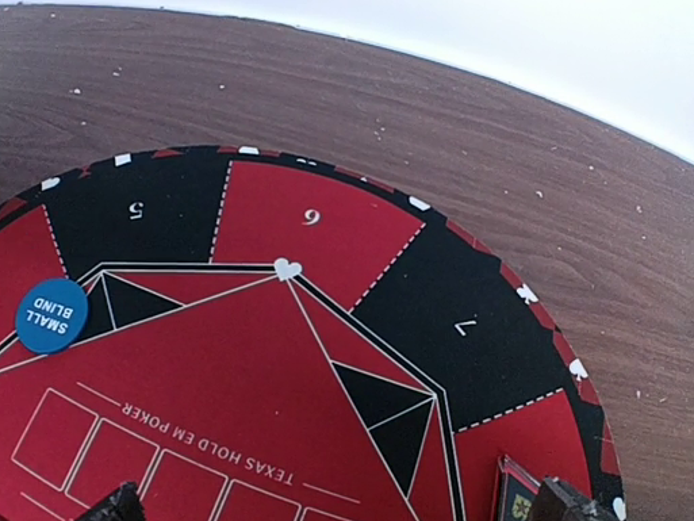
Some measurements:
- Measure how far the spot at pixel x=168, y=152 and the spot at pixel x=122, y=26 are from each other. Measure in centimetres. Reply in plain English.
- The actual distance between the spot at pixel x=168, y=152 and the spot at pixel x=122, y=26 is close to 24.5 cm.
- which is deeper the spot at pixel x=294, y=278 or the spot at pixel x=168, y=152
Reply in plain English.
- Of the spot at pixel x=294, y=278 and the spot at pixel x=168, y=152, the camera is farther from the spot at pixel x=168, y=152.
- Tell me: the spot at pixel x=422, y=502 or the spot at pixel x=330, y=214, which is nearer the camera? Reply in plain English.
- Measured from the camera, the closer of the spot at pixel x=422, y=502 and the spot at pixel x=330, y=214 is the spot at pixel x=422, y=502.
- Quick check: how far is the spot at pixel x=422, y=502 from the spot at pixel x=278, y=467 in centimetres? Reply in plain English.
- In the real scene, the spot at pixel x=422, y=502 and the spot at pixel x=278, y=467 are separated by 7.3 cm, point to point.
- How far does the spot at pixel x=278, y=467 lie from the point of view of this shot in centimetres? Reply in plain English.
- The spot at pixel x=278, y=467 has a depth from the camera of 20.3 cm.
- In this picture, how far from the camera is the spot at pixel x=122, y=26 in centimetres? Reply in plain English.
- From the lens, the spot at pixel x=122, y=26 is about 42.4 cm away.
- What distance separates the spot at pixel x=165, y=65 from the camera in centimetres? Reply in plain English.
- The image puts the spot at pixel x=165, y=65 at a depth of 38.3 cm.
